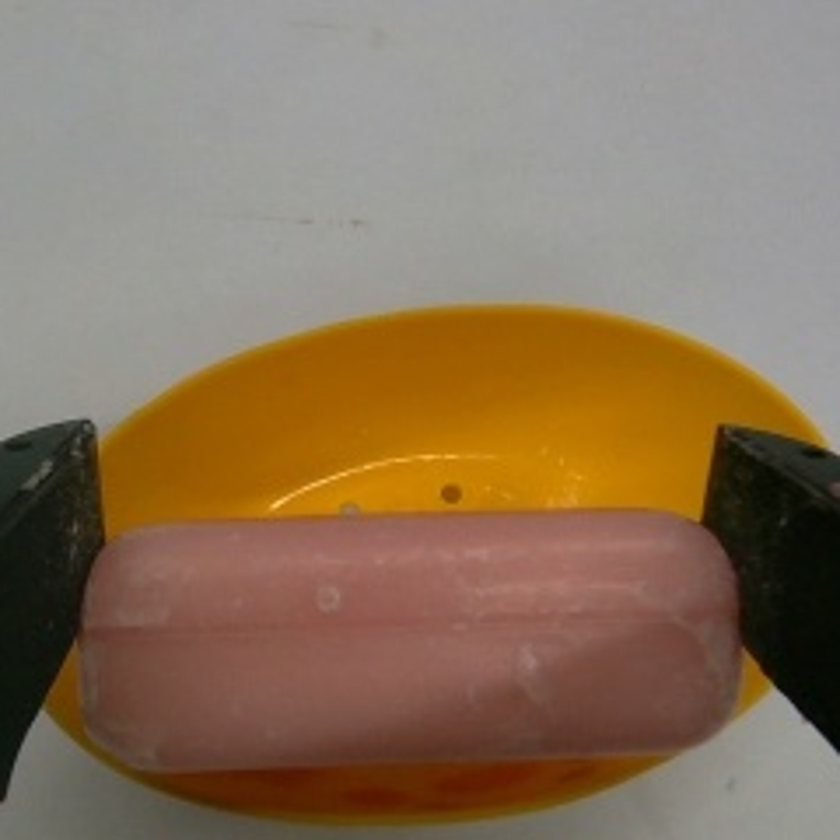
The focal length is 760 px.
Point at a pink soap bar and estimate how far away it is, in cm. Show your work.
Pixel: (407, 638)
Opposite edges: (405, 514), (414, 762)
Size in the image = √((414 − 405)² + (762 − 514)²) = 248 px
Real size ≈ 2.4 cm
Depth = focal length × real size / size in the image = 760 × 2.4 / 248 = 7.4 cm
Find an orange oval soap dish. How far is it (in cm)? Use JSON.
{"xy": [460, 397], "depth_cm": 13.3}
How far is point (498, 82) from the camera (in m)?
0.227
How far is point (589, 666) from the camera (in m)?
0.073
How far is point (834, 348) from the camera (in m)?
0.195
